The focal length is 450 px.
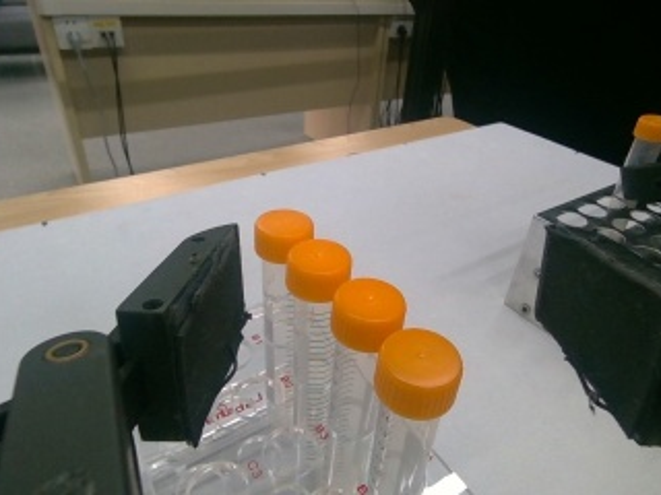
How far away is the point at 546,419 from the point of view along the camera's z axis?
0.775 feet

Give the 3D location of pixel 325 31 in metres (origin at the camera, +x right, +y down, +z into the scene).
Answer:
(-0.018, -0.802, 1.661)

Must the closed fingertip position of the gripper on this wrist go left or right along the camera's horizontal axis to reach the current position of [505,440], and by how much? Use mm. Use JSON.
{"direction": "right", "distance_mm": 76}

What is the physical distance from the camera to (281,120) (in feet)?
8.928

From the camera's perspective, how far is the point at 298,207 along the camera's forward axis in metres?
0.418

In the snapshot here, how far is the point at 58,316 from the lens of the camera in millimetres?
285

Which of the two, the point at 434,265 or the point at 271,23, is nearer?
the point at 434,265

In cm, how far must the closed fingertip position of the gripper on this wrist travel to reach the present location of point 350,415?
6.2

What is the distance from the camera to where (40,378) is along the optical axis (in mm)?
61

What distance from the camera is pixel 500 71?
1.343 metres

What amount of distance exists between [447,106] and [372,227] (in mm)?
1406

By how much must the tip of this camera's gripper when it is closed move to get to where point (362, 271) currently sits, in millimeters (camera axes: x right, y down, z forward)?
(11, 16, 231)

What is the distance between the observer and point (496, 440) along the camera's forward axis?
22.5cm

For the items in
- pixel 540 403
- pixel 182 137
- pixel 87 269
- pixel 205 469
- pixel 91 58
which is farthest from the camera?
pixel 182 137

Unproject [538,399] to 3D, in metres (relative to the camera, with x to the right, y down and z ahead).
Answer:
(0.117, 0.086, 0.248)

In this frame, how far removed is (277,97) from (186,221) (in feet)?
4.678

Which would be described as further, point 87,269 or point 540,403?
point 87,269

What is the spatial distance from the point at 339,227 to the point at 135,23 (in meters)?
1.320

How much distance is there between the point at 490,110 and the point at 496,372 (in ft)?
4.364

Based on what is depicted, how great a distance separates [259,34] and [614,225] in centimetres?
153.3

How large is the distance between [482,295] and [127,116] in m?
1.463

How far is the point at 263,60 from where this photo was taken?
160.8cm

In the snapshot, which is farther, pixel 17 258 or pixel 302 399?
pixel 17 258

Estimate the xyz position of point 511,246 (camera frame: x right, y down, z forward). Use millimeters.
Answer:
(156, -1, 381)

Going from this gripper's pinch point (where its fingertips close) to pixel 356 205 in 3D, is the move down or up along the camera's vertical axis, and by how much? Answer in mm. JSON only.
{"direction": "up", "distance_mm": 43}

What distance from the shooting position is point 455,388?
10.6 cm

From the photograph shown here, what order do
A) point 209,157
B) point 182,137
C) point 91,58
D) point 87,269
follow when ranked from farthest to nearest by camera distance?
point 182,137
point 209,157
point 91,58
point 87,269
